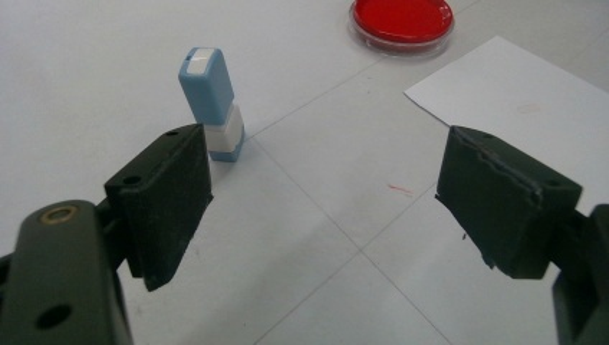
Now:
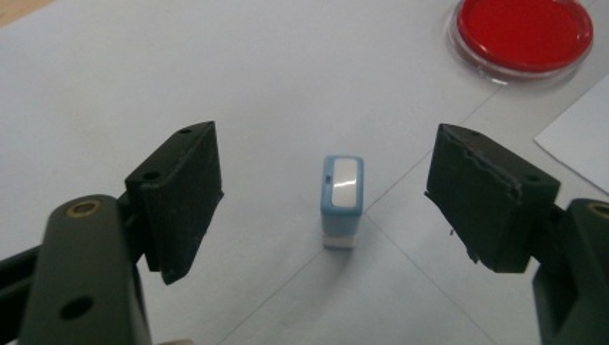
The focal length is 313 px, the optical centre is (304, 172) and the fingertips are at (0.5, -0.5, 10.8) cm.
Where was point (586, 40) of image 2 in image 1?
[449, 19]
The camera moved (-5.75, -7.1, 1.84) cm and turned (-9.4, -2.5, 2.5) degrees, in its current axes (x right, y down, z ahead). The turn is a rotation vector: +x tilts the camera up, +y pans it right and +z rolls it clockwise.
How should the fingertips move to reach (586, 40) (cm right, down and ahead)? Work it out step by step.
Match in image 1: (449, 19)
Lens distortion: small
Without the rotation = (449, 19) rotated by (9.4, 2.5, -2.5) degrees = (474, -63)
Disparity in x = 474 - 586 = -112 px
Pixels from centre = 474 - 304 = 170 px
Depth = (focal length · move right - pixels from centre · move ahead) / disparity = (313 · (-5.75) - 170 · 1.84) / (-112) = (-1799.75 - 312.8) / (-112) = -2112.55 / (-112) = 18.9 cm
Right of the camera ≈ 17.2 cm
Down from the camera ≈ -8.0 cm
Offset = (right, down, depth) - fingertips = (17.2, -8.0, 18.9) - (0.5, -0.5, 10.8) = (16.7, -7.5, 8.1) cm
Would the fingertips close on that exact spot? no
